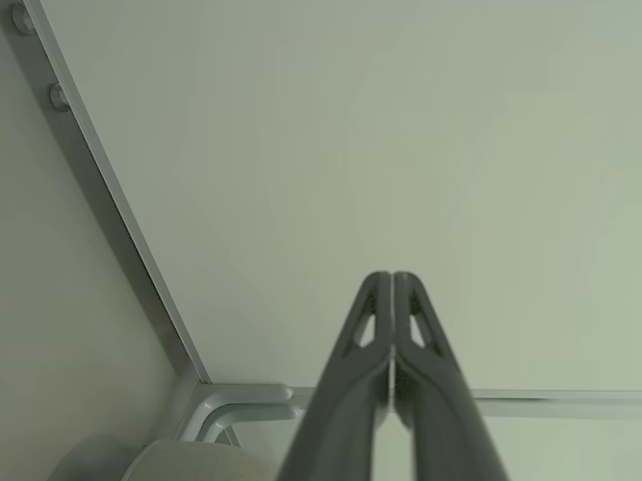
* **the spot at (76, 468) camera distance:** 692 mm
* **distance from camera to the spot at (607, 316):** 671 mm
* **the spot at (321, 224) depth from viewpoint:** 668 mm
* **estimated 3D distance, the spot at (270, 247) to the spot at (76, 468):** 425 mm
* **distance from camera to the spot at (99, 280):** 759 mm
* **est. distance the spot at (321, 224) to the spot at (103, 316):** 379 mm
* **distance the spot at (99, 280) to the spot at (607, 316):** 789 mm
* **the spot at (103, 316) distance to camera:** 763 mm
